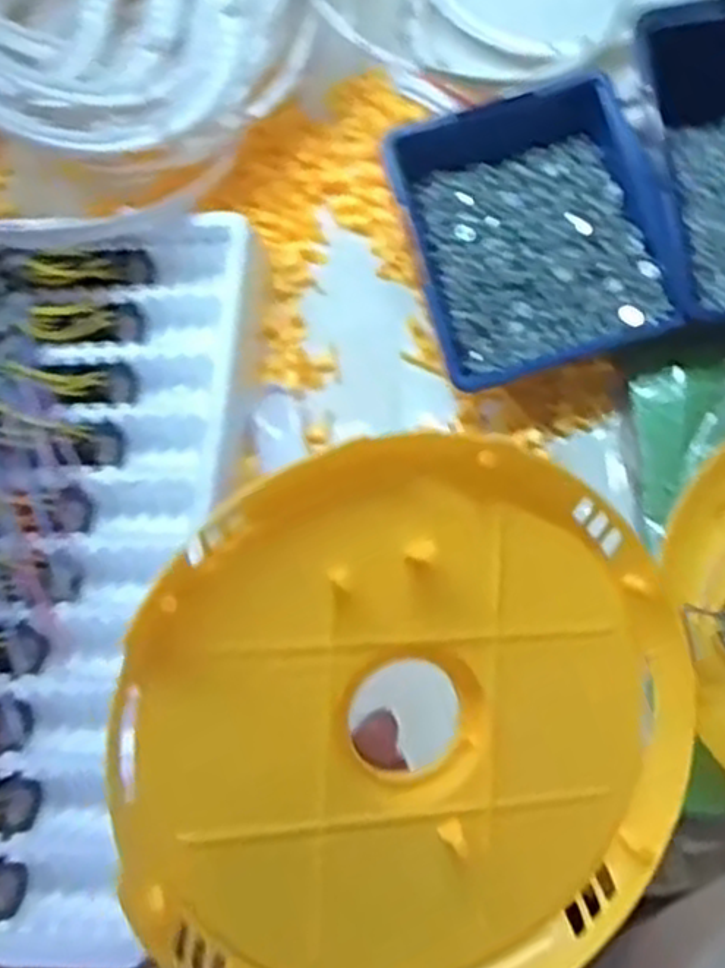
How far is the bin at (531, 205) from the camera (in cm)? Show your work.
Edge pixels: (496, 101), (577, 361)
Physical size ≈ 13.6 cm
Size in pixels = √((577 − 496)² + (361 − 101)²) = 272 px
Focal length ≈ 1020 px
Distance from the camera = focal length × physical size / size in pixels = 1020 × 13.6 / 272 = 51.0 cm
